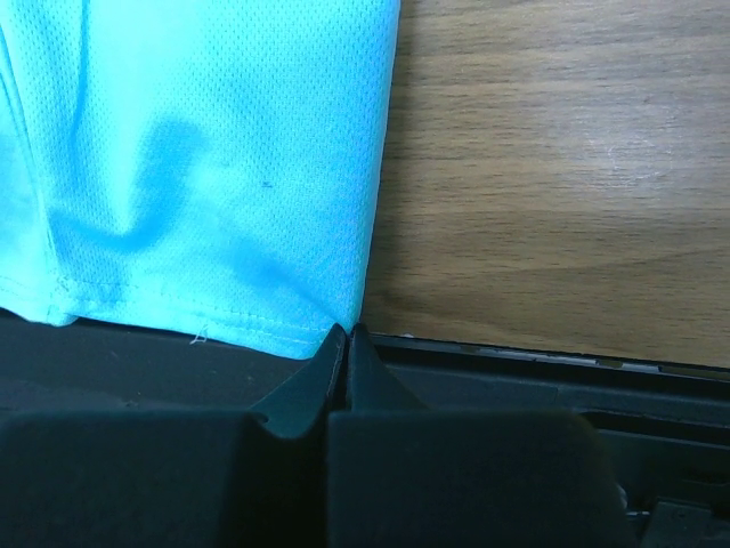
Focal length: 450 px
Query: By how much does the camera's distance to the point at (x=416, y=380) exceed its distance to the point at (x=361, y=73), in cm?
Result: 5.5 centimeters
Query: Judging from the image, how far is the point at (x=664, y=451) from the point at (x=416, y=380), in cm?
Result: 9.0 centimeters
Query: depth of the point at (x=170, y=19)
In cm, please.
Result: 12.4 centimeters
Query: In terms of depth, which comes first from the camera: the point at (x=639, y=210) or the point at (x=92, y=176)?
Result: the point at (x=639, y=210)
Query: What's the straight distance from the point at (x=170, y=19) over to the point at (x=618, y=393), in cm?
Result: 18.4 centimeters
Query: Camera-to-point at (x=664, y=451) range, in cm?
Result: 15.6 centimeters
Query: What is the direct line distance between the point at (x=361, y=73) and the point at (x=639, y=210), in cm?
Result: 8.6 centimeters
